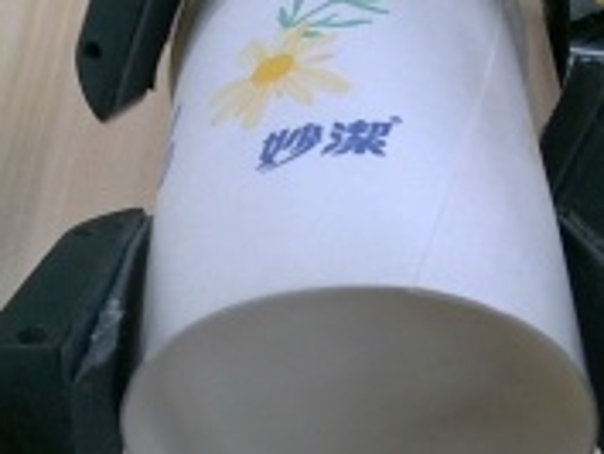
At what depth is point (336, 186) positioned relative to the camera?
0.239ft

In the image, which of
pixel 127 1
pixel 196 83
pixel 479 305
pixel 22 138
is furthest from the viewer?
pixel 22 138

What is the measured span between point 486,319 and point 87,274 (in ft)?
0.14

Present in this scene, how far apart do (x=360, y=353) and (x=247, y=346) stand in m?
0.01

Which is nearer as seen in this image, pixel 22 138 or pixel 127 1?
pixel 127 1

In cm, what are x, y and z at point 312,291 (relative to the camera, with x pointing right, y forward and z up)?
(0.1, 6.7, -0.6)

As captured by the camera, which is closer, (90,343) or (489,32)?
(90,343)

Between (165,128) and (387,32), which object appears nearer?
(387,32)

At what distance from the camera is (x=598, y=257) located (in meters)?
0.09

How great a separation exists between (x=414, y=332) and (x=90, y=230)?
0.140ft

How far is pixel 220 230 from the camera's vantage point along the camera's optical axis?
7.5cm

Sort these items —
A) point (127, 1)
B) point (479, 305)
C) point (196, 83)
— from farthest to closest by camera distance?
point (127, 1) → point (196, 83) → point (479, 305)

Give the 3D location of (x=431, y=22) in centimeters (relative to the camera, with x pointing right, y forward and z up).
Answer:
(1.6, 9.0, 2.5)

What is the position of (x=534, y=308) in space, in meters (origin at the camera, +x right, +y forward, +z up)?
(0.022, 0.071, -0.008)

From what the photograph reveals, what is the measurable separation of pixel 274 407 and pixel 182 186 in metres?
0.03

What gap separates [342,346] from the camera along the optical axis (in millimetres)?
71

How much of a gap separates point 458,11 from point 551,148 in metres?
0.05

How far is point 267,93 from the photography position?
83 millimetres

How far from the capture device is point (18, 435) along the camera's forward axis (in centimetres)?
6.9

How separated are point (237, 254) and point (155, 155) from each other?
0.680ft

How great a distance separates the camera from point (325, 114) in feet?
0.26

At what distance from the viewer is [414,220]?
71 mm

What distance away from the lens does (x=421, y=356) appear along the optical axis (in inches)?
2.84
